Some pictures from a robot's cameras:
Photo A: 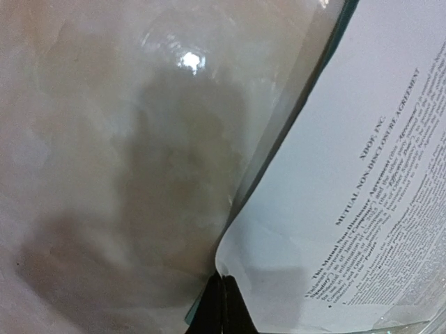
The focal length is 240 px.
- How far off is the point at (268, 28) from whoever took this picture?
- 7.0 cm
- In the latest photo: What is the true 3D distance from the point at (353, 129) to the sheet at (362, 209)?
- 3.7 cm
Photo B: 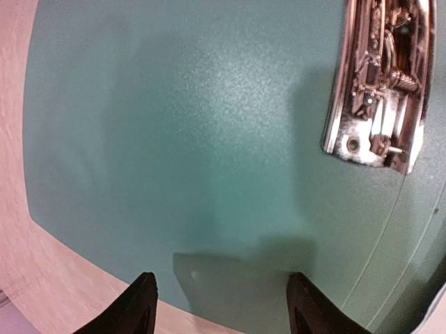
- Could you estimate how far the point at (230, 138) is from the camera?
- 9.1 cm
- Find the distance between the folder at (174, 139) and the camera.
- 9.8 cm
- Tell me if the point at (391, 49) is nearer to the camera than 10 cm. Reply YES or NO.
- YES
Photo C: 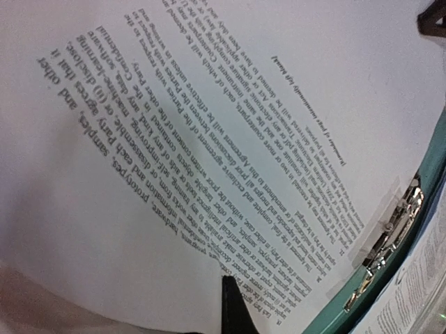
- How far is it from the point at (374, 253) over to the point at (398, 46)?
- 15.9 cm
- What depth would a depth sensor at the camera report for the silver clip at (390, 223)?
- 13.3 cm
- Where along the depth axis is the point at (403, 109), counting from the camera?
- 14.0 cm
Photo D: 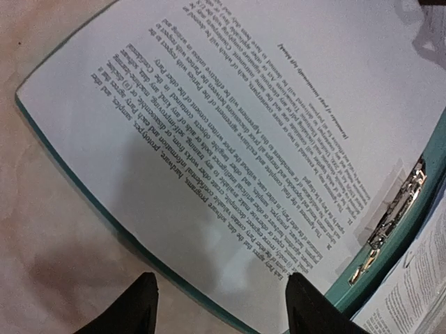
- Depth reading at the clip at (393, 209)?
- 13.5 cm
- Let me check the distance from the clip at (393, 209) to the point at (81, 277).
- 20.4 cm
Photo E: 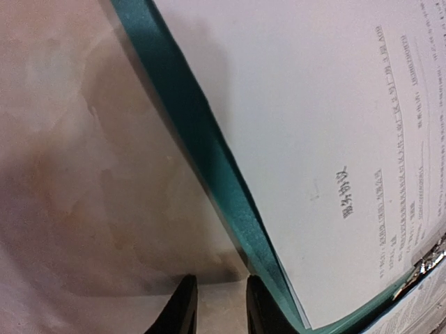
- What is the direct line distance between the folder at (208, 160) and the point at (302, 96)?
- 3.8 cm
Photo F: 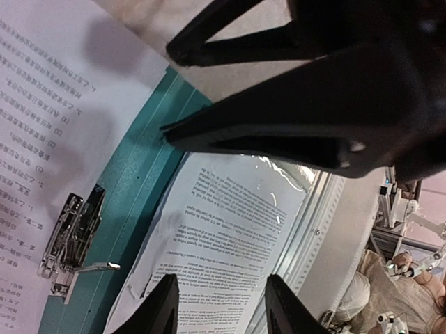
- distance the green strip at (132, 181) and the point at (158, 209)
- 3.0 cm
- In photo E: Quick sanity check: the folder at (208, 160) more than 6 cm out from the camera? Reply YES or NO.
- YES
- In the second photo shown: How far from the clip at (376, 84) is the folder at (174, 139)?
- 8.2 cm
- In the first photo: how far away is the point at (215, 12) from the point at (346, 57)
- 4.8 cm
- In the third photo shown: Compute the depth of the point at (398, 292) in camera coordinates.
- 16.1 cm
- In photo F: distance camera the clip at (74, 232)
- 13.9 cm
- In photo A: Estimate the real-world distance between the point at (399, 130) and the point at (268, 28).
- 6.8 cm
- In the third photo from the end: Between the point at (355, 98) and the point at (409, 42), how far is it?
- 10.4 cm
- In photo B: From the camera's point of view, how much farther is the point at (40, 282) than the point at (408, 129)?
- 12.5 cm
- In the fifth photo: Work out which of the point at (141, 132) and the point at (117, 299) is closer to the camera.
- The point at (141, 132)
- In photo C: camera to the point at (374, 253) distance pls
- 12.3 cm
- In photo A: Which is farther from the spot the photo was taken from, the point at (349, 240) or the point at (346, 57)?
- The point at (349, 240)
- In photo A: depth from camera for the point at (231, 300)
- 7.2 cm
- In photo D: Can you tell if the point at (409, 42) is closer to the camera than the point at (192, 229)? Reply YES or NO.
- NO
